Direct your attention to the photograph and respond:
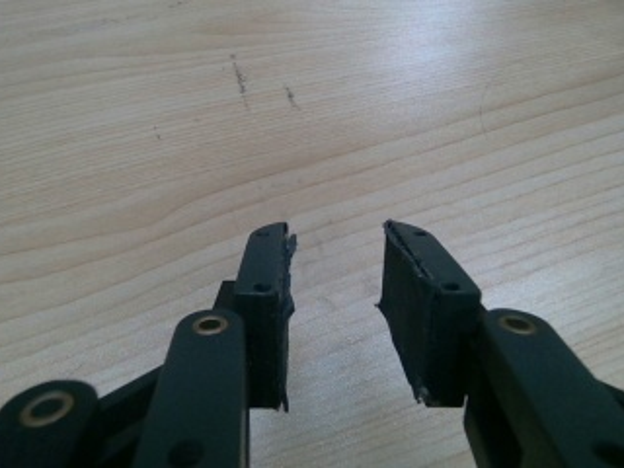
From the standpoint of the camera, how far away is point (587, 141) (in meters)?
0.188

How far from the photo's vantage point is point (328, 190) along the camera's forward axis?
0.174 metres

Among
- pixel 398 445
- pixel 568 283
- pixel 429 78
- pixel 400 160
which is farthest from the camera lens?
pixel 429 78

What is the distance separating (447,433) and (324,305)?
0.055 m

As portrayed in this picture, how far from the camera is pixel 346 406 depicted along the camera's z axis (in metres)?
0.133

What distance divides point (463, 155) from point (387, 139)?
3.3 cm

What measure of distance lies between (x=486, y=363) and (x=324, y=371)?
0.076 meters

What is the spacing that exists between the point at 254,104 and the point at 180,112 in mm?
35

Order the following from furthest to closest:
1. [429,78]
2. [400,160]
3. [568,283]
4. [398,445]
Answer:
[429,78] → [400,160] → [568,283] → [398,445]

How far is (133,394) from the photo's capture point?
66mm

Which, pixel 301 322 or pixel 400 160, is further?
pixel 400 160

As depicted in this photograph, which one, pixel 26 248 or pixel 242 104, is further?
pixel 242 104

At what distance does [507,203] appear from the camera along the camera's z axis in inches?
6.76

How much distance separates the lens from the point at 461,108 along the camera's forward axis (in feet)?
0.648

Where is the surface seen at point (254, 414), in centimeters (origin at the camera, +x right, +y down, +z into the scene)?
(-1.8, 5.6, 13.1)

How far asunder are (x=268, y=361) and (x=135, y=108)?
0.531ft

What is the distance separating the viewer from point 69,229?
0.535ft

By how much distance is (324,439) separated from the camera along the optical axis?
0.421 ft

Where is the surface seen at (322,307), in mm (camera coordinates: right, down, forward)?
(4, 26, 149)

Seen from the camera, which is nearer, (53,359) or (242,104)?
(53,359)

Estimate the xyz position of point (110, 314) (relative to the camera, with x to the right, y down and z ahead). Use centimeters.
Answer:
(-7.2, 2.9, 14.6)

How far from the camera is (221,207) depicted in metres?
0.169

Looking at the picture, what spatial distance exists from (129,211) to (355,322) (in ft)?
0.326
